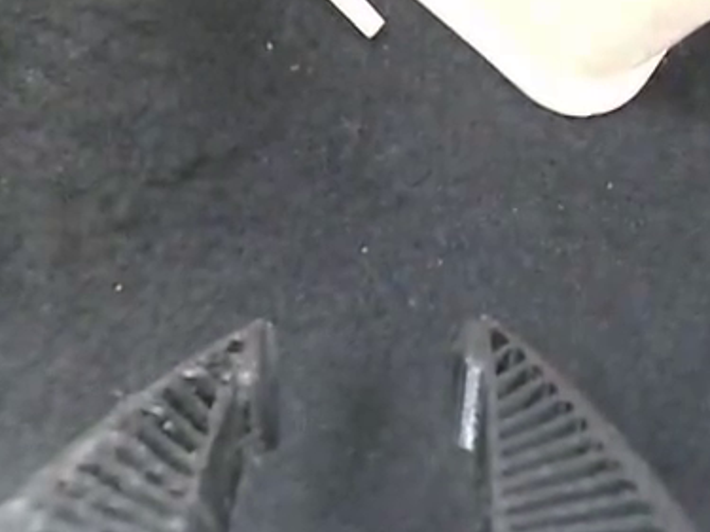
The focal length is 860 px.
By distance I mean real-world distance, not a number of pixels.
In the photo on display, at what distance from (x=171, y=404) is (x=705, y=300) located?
0.373 ft

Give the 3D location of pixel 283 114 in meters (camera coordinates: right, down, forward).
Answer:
(-0.014, -0.029, 0.163)

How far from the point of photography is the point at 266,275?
15.7 cm

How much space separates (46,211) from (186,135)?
0.028m

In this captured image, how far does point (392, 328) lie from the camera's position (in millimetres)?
160

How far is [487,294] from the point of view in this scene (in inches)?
6.53

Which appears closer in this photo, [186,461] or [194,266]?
[186,461]

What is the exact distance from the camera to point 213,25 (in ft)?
0.536

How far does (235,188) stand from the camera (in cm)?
15.9

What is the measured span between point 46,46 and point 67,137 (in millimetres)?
18

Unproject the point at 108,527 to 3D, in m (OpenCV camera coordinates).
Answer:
(-0.026, 0.028, 0.093)

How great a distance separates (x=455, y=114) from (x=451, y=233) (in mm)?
25

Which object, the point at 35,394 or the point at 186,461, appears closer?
the point at 186,461

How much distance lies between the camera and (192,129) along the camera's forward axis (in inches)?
6.25

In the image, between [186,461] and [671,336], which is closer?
[186,461]

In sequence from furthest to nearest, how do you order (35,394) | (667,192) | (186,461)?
(667,192) > (35,394) > (186,461)

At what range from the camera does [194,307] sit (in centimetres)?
15.3

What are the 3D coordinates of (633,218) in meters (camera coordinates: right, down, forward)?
(0.056, -0.010, 0.175)

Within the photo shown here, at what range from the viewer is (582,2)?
16.8cm

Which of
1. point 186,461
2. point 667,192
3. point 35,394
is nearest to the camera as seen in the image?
point 186,461

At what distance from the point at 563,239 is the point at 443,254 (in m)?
0.025

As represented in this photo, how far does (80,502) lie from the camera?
0.096m
